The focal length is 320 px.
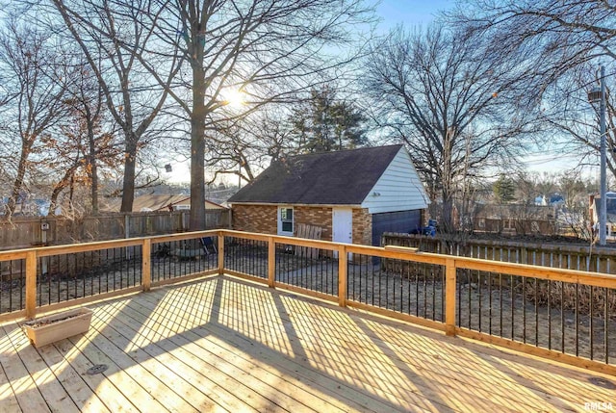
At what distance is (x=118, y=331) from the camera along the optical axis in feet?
12.1

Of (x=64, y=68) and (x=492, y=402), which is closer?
(x=492, y=402)

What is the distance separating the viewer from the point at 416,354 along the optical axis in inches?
124

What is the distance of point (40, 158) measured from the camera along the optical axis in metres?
8.96

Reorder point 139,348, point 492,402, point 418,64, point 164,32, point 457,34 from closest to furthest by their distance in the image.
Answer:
1. point 492,402
2. point 139,348
3. point 457,34
4. point 164,32
5. point 418,64

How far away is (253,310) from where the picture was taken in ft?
14.5

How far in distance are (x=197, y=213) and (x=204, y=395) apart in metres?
8.92

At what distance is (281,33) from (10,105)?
7.35 meters

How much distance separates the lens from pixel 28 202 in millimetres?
7664

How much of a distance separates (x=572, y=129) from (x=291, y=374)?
11016 millimetres

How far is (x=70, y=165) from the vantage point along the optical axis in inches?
377

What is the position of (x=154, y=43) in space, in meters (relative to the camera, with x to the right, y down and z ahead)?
(-4.30, -4.55, 9.09)

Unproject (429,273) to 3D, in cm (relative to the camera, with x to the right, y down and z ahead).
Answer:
(307, 170, 818)

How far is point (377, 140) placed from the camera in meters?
19.5

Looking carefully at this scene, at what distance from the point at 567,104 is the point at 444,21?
1.99 metres

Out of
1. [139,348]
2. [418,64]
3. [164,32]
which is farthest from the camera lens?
[418,64]

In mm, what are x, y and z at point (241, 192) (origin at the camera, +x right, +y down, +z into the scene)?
(-3097, -668, 15031)

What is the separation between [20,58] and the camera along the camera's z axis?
28.1 feet

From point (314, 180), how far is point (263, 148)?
314cm

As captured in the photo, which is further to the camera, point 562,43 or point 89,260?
point 89,260

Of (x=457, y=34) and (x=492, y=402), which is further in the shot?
(x=457, y=34)

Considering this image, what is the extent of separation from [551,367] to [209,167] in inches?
658

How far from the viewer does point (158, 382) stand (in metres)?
2.64
